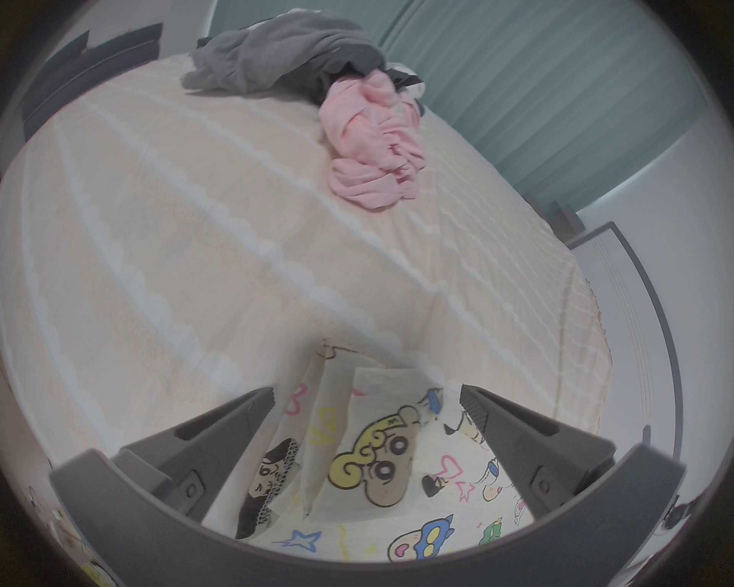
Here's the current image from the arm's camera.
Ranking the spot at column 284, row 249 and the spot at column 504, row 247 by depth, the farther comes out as the spot at column 504, row 247.
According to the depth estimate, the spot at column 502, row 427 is 55 millimeters from the camera.
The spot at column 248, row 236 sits 126 millimeters from the camera.
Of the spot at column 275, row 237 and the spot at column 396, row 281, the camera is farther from the spot at column 396, row 281.
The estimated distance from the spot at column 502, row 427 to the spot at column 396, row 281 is 133 millimeters.
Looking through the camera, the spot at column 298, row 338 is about 117 millimeters away.
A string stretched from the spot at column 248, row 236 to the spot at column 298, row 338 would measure 80 millimeters.
